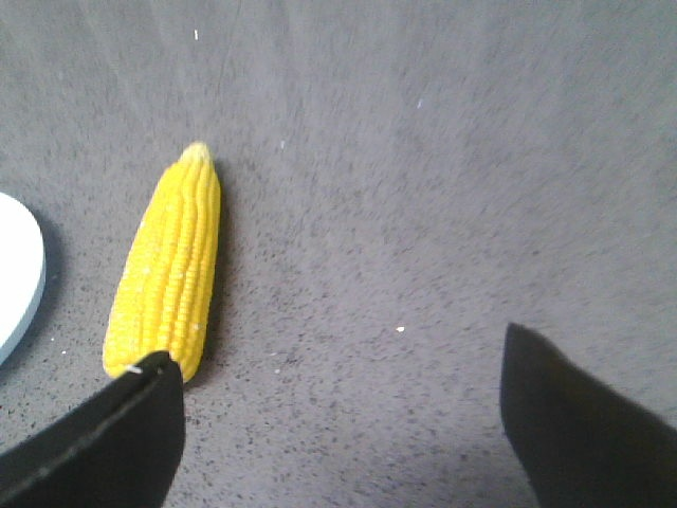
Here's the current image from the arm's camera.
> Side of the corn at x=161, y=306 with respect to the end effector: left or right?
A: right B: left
B
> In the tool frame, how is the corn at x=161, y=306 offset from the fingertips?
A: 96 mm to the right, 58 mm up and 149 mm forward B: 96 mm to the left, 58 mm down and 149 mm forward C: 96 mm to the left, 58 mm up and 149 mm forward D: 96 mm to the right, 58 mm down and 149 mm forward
B
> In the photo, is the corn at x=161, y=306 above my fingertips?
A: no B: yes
B
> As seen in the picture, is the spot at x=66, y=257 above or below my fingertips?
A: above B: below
A
